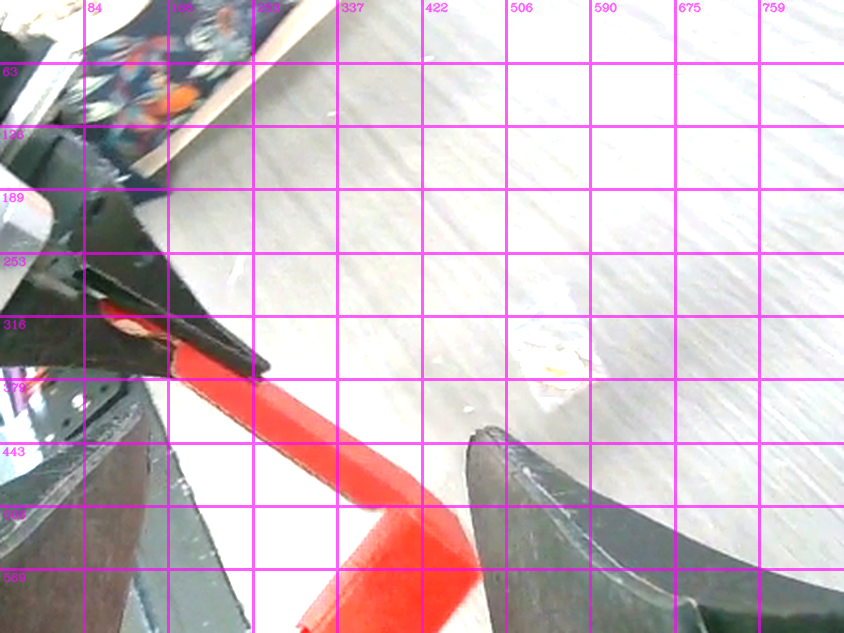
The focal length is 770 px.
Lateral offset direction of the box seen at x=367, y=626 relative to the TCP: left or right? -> Right
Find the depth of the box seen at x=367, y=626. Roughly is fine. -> ~0.19 meters
